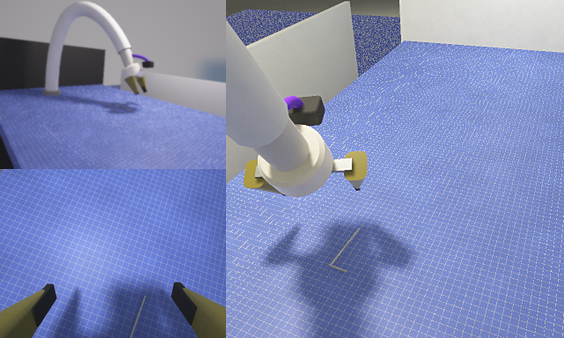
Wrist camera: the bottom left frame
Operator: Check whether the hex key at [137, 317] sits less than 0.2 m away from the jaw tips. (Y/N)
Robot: Y
